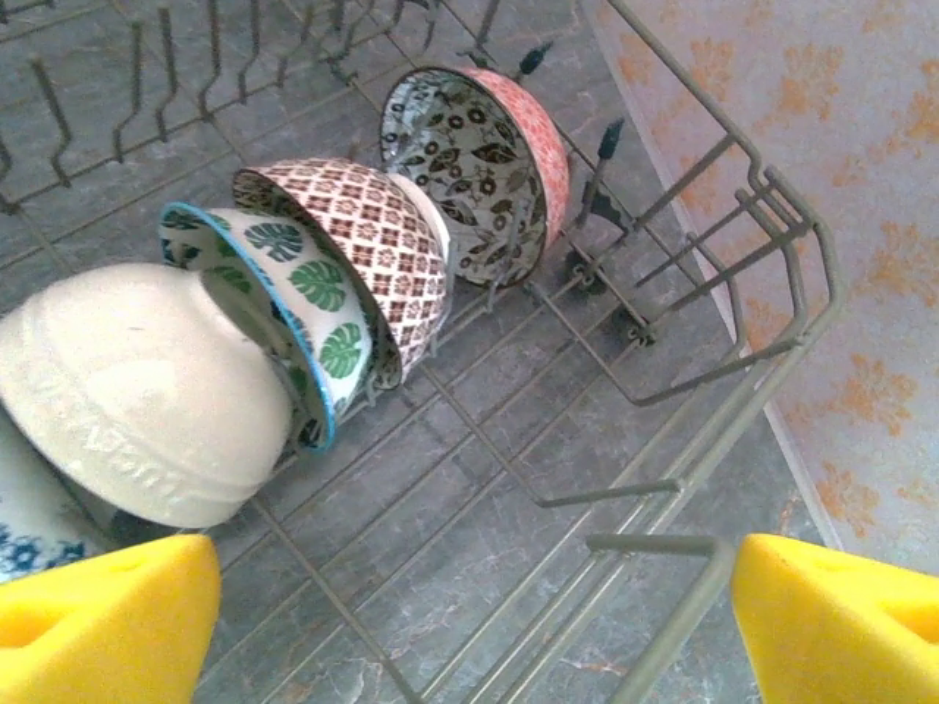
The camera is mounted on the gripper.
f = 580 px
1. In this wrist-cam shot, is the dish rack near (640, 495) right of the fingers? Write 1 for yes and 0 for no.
1
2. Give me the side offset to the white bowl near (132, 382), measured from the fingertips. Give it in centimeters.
It's 11.2 cm left.
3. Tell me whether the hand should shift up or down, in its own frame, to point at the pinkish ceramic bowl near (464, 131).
Shift up.
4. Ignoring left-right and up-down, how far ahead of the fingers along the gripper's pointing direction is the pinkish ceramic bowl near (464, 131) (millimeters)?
280 mm.
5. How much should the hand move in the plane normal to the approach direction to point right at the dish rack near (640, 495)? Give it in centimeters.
Move the gripper 6.2 cm right and 7.3 cm down.
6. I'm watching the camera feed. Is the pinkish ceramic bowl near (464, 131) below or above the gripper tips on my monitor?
The pinkish ceramic bowl near (464, 131) appears above the gripper tips in the photo.
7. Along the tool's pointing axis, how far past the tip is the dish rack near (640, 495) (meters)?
0.102 m ahead.
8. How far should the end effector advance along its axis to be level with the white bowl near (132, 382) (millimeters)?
93 mm ahead.
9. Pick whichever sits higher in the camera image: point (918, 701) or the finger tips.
The finger tips are higher in the camera image.
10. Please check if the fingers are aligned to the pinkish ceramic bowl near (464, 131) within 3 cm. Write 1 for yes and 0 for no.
0
